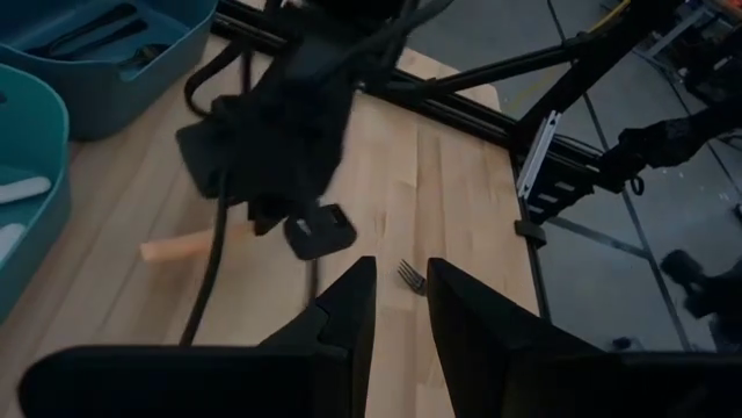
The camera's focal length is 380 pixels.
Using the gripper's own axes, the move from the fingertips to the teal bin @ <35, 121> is 287 mm left, 22 mm up and 213 mm forward.
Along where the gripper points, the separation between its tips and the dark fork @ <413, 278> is 319 mm.
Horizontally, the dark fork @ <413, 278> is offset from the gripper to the right.
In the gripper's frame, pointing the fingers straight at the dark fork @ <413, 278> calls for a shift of 39 mm right and 182 mm down.
